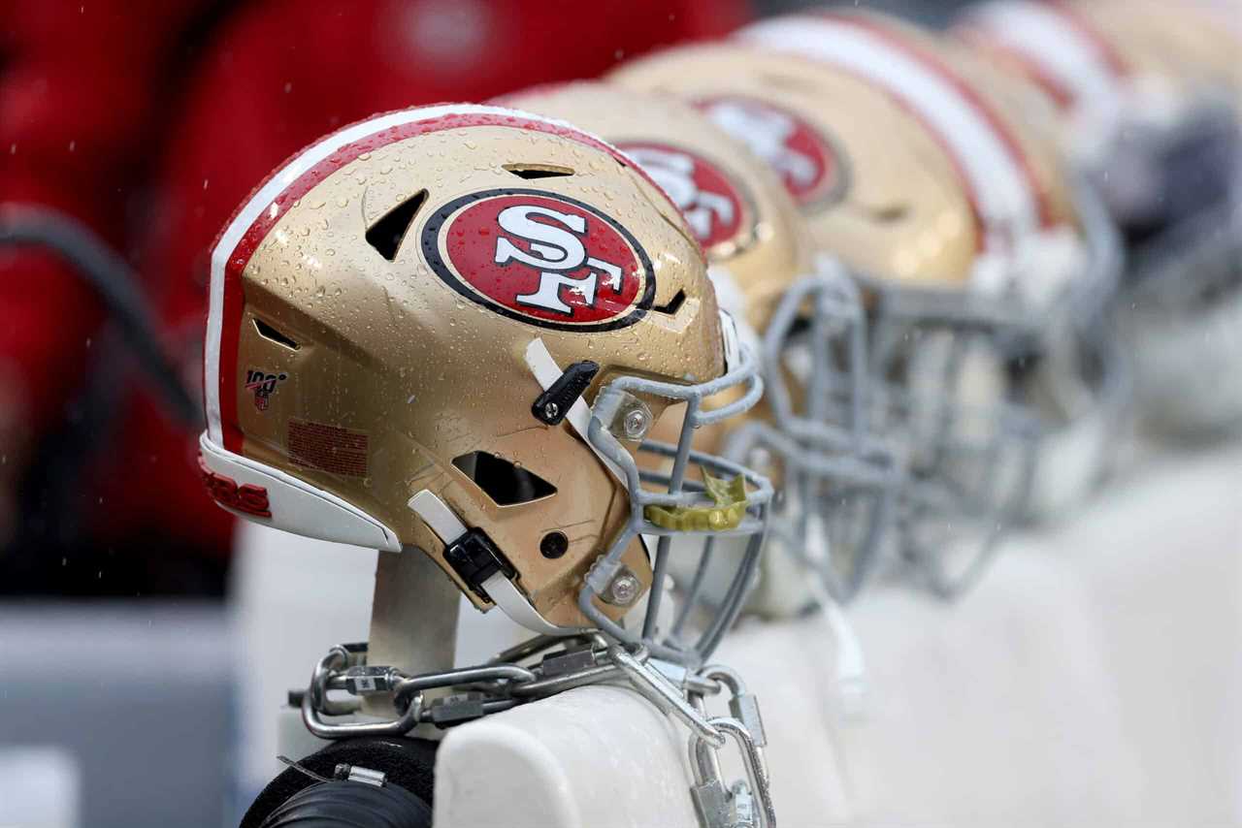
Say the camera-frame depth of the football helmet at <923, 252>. 179 centimeters
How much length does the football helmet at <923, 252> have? 39 centimeters
